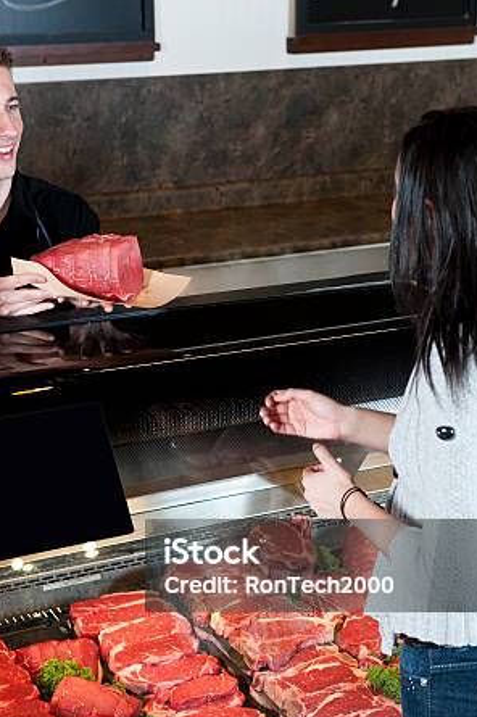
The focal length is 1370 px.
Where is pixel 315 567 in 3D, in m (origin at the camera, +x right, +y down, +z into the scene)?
(0.15, 0.40, 2.62)

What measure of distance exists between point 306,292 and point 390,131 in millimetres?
3461

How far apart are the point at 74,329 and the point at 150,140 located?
3129mm

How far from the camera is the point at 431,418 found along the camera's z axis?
178 centimetres

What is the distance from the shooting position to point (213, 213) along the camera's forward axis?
5442 mm

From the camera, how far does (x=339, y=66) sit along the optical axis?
5556 millimetres

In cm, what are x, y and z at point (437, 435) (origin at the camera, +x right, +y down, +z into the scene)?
(26, 10, 178)

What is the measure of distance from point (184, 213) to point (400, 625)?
144 inches

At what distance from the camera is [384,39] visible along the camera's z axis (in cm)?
556

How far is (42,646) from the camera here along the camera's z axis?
2463 mm

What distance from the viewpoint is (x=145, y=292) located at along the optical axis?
2401 mm

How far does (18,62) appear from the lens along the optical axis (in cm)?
489

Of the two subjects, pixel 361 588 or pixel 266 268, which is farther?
pixel 266 268

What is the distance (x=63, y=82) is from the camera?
16.5 ft

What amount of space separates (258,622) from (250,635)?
0.03 meters

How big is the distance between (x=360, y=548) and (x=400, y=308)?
755 mm

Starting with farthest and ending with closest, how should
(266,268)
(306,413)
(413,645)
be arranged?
(266,268), (306,413), (413,645)

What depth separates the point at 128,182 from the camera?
5304 millimetres

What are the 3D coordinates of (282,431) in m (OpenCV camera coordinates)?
(0.08, 0.12, 2.33)

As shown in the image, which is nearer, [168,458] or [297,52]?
[168,458]

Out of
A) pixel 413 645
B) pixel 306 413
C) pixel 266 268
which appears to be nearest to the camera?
pixel 413 645

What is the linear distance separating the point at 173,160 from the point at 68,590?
10.3 feet

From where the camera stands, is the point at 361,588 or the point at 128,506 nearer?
the point at 128,506
